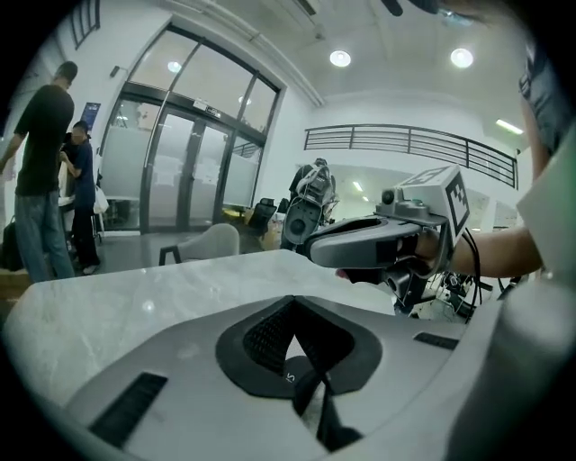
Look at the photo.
depth of the spot at 306,104 ... 3.45 metres
the spot at 259,243 distance from the spot at 306,104 ... 4.52 metres
the spot at 228,274 vs the spot at 259,243 nearer ... The spot at 228,274
camera-to-spot at 278,107 distance ... 2.93 metres
the spot at 176,160 camera range ... 1.94 metres
